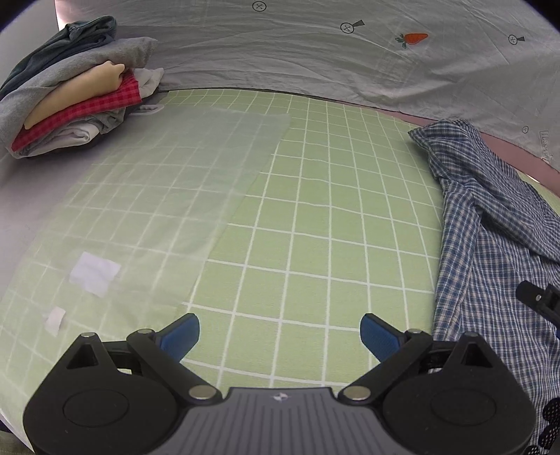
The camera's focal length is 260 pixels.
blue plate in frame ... False
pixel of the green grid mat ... [298, 245]
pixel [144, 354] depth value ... 75mm
